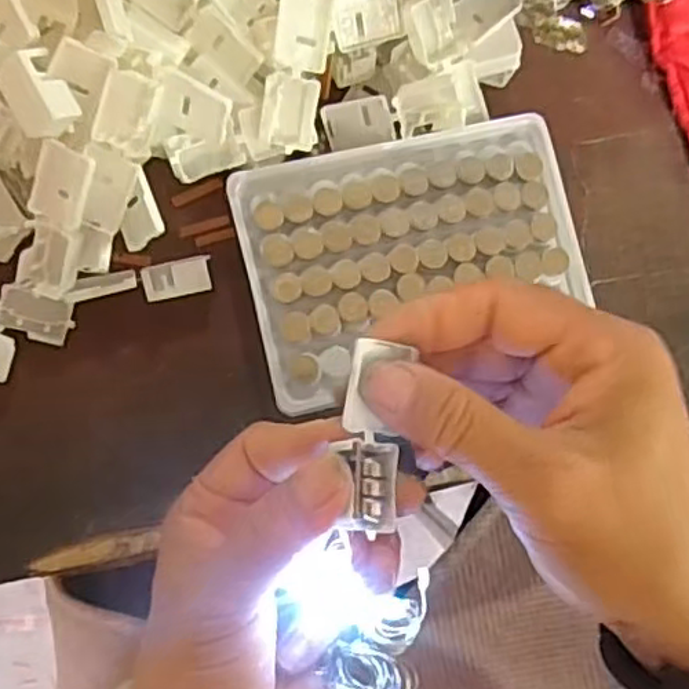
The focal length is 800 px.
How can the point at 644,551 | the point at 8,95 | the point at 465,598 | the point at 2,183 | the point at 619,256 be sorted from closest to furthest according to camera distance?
the point at 644,551 → the point at 8,95 → the point at 2,183 → the point at 619,256 → the point at 465,598

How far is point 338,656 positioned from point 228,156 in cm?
18.5

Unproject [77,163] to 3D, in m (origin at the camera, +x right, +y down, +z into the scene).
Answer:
(-0.093, -0.063, 0.283)

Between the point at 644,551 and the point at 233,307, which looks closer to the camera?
the point at 644,551

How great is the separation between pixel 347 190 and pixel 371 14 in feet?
0.21

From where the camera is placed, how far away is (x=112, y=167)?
286 mm

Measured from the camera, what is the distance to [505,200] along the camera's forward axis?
1.036 feet

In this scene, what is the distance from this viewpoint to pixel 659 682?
0.25m

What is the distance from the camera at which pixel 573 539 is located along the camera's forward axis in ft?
0.69

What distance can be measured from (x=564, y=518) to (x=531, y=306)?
0.198 ft

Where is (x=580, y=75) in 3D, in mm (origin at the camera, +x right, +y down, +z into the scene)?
(104, -118, 351)

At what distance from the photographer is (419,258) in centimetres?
30.8

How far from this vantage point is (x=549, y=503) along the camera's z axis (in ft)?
0.69

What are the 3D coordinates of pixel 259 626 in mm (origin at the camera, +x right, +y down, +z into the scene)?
(-25, 82, 232)

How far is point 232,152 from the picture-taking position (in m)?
0.31

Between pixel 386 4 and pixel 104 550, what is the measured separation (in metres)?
0.23

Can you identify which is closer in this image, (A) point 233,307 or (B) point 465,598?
(A) point 233,307

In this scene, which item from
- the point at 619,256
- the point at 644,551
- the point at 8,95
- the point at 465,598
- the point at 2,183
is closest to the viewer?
the point at 644,551

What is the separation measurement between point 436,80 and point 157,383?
161mm

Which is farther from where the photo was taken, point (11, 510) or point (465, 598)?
point (465, 598)

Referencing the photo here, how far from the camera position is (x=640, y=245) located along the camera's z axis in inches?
13.68

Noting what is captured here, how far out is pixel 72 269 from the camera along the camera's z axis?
29.8 centimetres

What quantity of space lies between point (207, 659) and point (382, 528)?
0.204 ft
